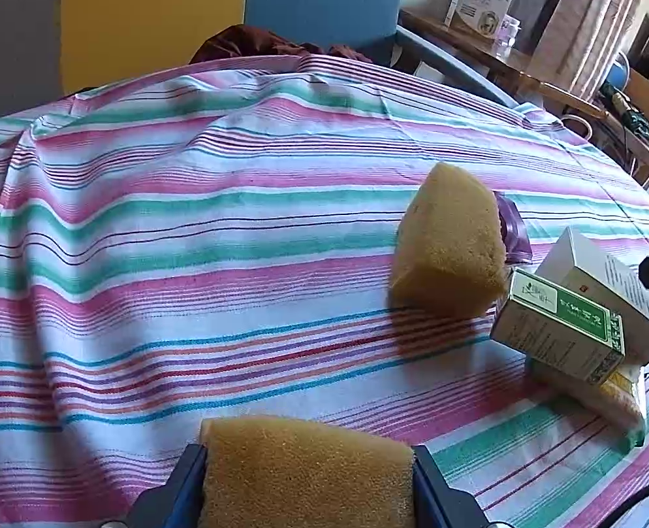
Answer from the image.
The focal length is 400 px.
(1) distance the table at pixel <177, 282> and the spot at <91, 141>
No need to be exact.
Solution: Around 7 inches, point to point.
(2) What's the camera depth reading for the table at pixel <177, 282>? No need to be exact.
Solution: It's about 7 inches away.
(3) the spot at <149, 315> further than 3 inches from cam
Write 1 for yes and 0 for no.
Solution: 1
(4) Which has the lower depth value, the spot at <423, 413> or the spot at <303, 517>?
Solution: The spot at <303, 517> is in front.
(5) How far is the spot at <426, 291> from where the picture was taken? No need to be exact.
Solution: I'd estimate 8 inches.
